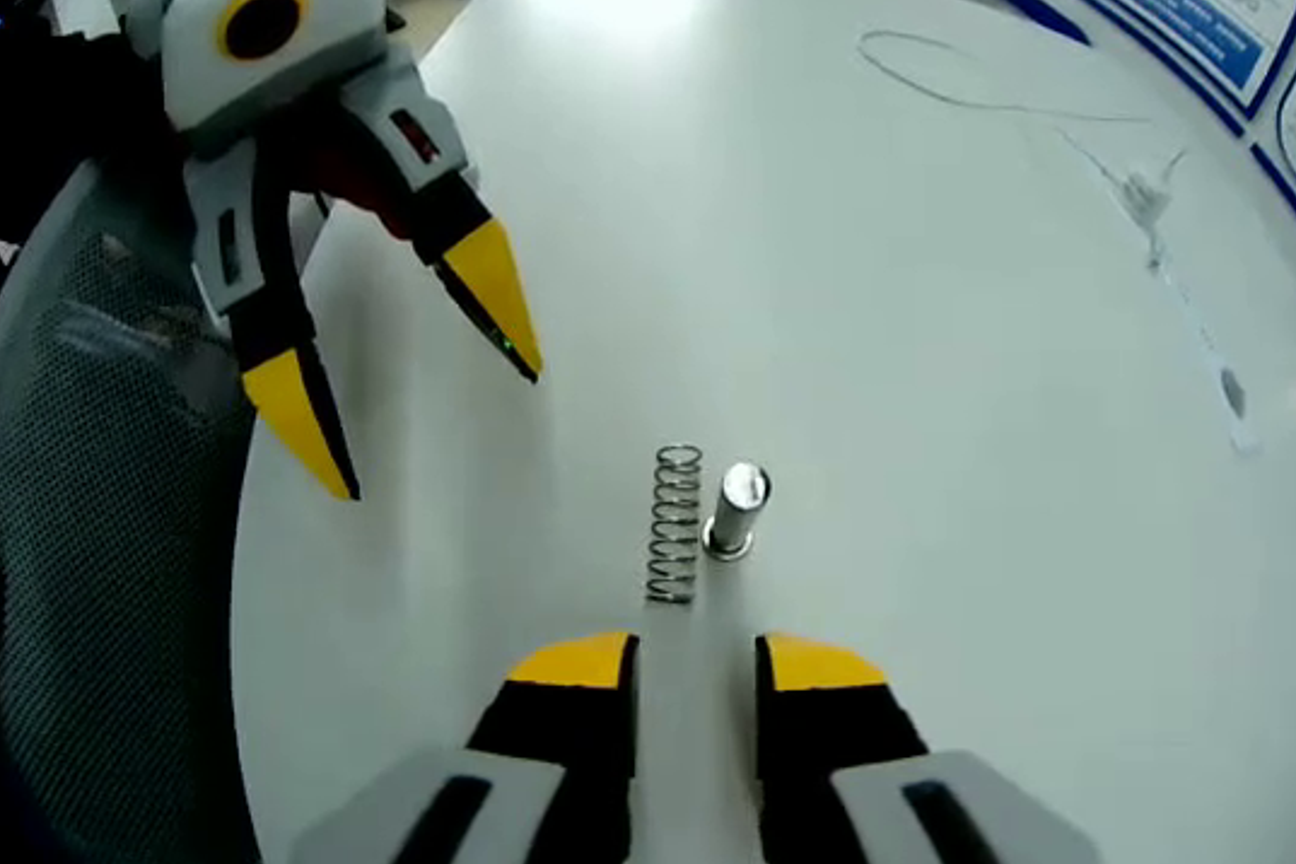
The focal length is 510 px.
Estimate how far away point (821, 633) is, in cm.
15.3
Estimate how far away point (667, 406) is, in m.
0.189
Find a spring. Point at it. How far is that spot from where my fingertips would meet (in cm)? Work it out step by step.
Where the fingertips would meet: pixel (714, 631), depth ≈ 12.5 cm
Spring: pixel (676, 476), depth ≈ 17.6 cm
Ahead = object depth − fingertip depth = 17.6 − 12.5 = 5.1 cm
Right of the fingertips ≈ -1.2 cm
Down from the fingertips ≈ -3.5 cm
Distance = √(ahead² + right² + down²) = √(5.1² + (-1.2)² + (-3.5)²) = 6.3 cm
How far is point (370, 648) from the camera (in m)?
0.140
